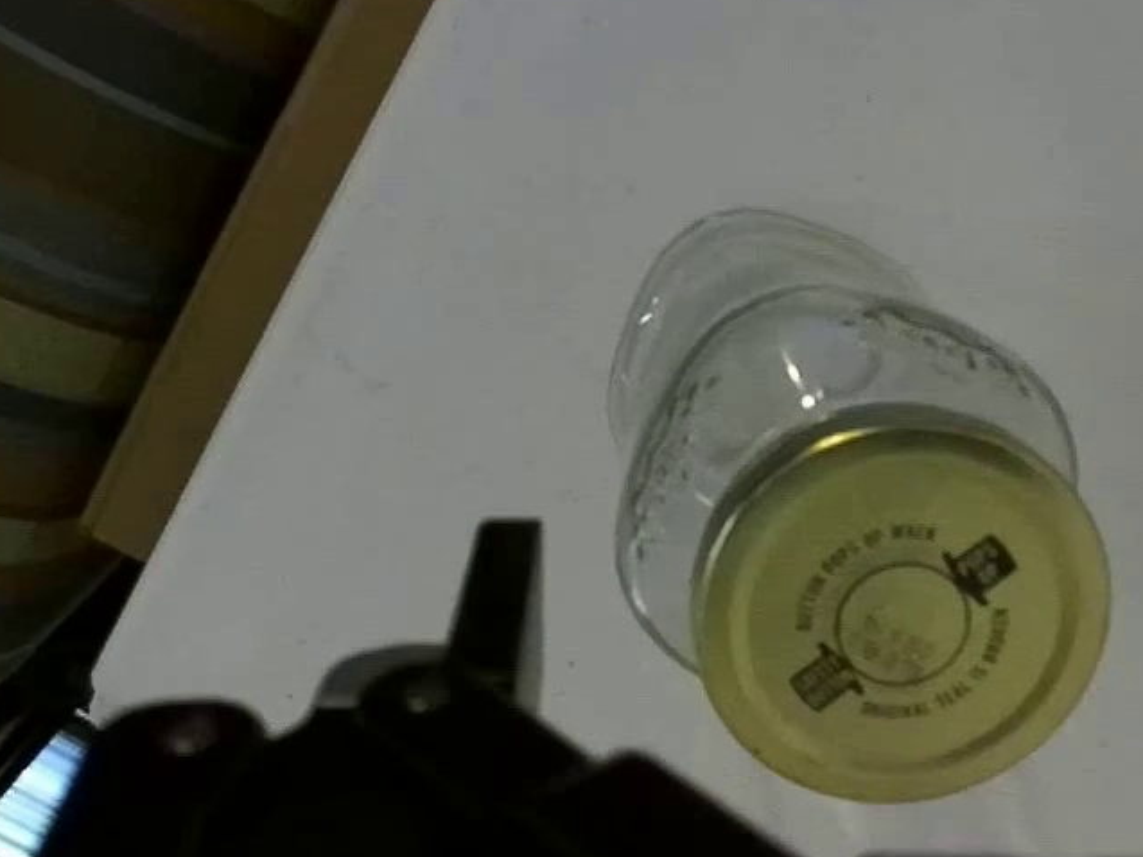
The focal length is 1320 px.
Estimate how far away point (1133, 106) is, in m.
0.358
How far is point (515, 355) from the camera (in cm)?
37.0
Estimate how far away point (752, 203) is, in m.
0.360
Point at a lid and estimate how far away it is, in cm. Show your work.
Location: (901, 567)
Endpoints: (695, 609), (1108, 609)
Size in the image = 1108 − 695 = 413 px
Actual size ≈ 6.3 cm
Depth = focal length × actual size ÷ size in the image = 1320 × 6.3 ÷ 413 = 20.1 cm
